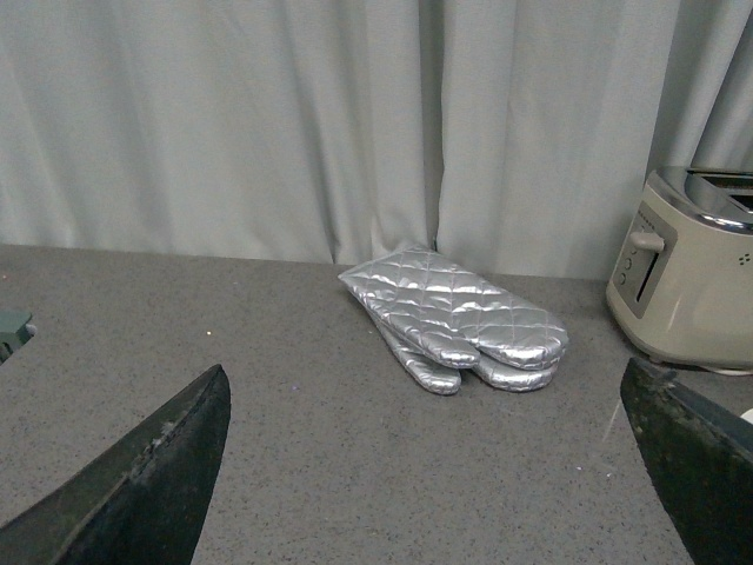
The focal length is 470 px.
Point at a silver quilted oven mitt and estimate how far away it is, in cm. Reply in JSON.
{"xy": [438, 306], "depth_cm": 56.6}
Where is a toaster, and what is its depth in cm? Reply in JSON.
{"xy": [680, 281], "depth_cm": 47.7}
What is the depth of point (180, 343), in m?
0.542
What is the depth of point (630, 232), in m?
0.554
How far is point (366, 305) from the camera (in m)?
0.568
